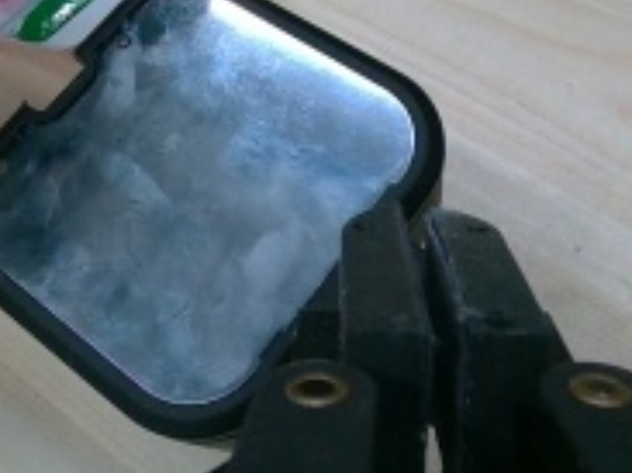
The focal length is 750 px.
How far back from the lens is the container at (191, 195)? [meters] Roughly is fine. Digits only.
0.13
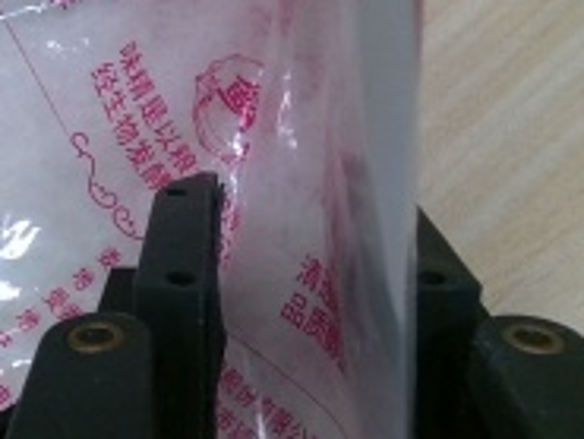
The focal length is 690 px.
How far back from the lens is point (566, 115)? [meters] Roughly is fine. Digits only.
0.12
